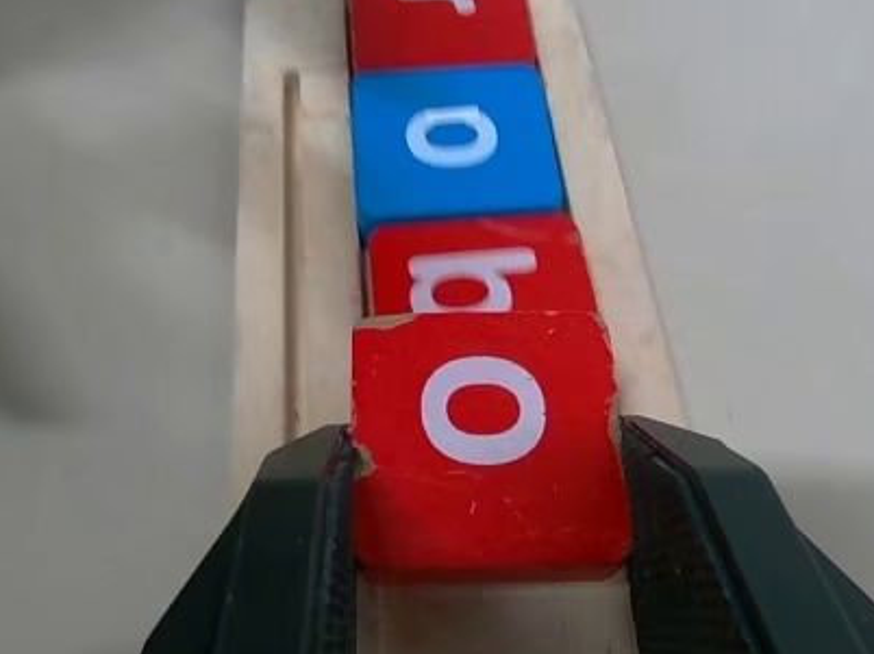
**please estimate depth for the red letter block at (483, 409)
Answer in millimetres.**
97 millimeters

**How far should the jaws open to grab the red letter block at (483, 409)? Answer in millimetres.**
28 millimeters

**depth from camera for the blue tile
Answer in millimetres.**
138 millimeters

